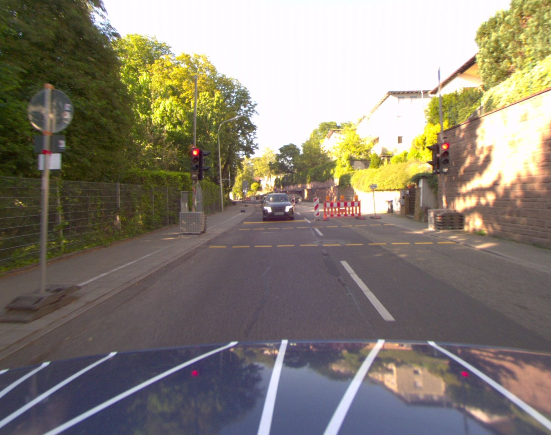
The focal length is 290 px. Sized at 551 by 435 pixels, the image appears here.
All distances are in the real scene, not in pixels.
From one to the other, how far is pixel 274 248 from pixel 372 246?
9.73ft

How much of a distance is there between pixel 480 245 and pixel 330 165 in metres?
33.3

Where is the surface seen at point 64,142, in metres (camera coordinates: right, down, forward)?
(-5.84, -2.09, 7.99)

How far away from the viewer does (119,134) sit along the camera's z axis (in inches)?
339

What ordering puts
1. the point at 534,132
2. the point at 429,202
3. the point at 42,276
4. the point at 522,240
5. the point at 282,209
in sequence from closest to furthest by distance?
1. the point at 42,276
2. the point at 534,132
3. the point at 522,240
4. the point at 429,202
5. the point at 282,209

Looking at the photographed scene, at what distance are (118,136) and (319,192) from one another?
3696cm

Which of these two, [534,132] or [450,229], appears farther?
[450,229]

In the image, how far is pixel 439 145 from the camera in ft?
33.0

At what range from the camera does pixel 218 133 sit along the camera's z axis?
23537mm

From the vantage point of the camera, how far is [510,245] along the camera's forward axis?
25.7ft

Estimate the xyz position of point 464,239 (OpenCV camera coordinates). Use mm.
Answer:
(6170, 691, 9154)

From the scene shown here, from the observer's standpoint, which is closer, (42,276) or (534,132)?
(42,276)

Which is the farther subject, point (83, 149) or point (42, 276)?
point (83, 149)

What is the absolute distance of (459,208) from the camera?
1018cm

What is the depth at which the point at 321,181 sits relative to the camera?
4503 centimetres

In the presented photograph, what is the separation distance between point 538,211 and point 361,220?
9.17 meters

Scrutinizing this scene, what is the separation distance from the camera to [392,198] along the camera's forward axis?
758 inches

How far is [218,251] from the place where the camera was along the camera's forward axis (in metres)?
8.72

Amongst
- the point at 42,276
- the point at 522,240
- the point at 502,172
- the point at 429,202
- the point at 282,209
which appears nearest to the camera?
the point at 42,276

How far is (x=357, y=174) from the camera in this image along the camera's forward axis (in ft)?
90.6

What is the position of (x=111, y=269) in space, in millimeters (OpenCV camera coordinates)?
(-3646, 1143, 6626)

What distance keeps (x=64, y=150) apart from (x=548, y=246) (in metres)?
12.7

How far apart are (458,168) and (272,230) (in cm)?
792
